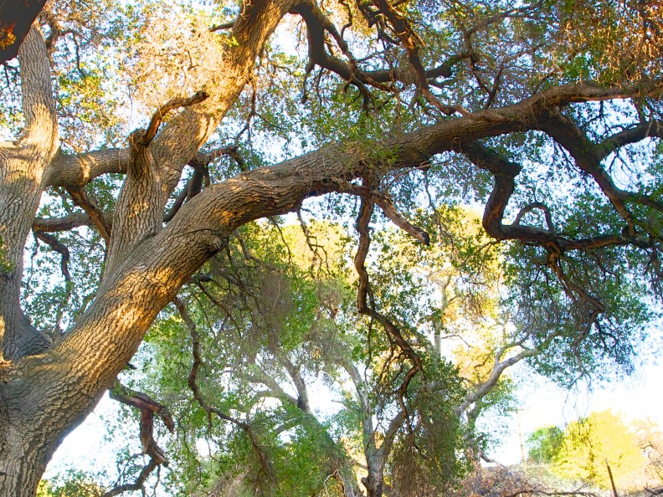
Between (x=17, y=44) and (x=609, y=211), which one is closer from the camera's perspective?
(x=17, y=44)

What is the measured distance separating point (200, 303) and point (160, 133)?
372cm

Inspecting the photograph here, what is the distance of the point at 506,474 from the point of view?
78.9 ft

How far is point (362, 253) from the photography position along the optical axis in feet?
27.5

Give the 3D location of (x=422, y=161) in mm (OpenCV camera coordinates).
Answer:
(1018, -963, 8015)

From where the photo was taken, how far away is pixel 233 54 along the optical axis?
8592 mm

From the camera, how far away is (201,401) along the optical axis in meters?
9.63

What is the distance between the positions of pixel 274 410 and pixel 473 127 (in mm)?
13601

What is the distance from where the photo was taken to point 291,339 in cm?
1085

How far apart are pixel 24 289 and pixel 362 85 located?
20.0 feet

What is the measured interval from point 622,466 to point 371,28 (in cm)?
2436

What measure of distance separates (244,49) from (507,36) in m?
3.50

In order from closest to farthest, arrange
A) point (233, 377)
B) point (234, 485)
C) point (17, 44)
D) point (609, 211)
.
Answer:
point (17, 44)
point (609, 211)
point (233, 377)
point (234, 485)

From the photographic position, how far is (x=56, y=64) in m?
10.5

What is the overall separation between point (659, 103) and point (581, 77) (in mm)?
1055

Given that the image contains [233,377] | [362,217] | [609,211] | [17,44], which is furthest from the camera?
[233,377]

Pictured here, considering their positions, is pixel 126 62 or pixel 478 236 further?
pixel 478 236

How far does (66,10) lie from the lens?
10.1 m

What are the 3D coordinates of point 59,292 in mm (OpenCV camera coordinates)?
(-4512, 761, 10461)

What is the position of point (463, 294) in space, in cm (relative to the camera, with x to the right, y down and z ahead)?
(216, 84, 1126)

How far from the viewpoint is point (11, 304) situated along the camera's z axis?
6.87m

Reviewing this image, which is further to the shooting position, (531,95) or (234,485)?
(234,485)

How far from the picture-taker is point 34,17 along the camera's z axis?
459 cm
